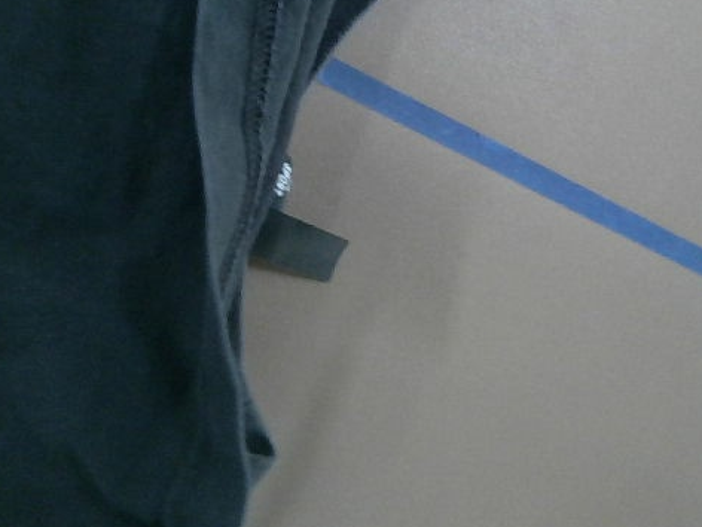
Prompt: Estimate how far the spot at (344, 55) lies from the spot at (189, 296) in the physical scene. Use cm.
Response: 9.3 centimeters

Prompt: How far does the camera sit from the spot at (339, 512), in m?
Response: 0.221 meters

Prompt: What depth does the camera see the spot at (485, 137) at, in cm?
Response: 23.4 centimeters

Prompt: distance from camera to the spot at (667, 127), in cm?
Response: 25.3 centimeters

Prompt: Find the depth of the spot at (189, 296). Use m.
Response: 0.192 meters

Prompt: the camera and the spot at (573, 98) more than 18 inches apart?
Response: nope

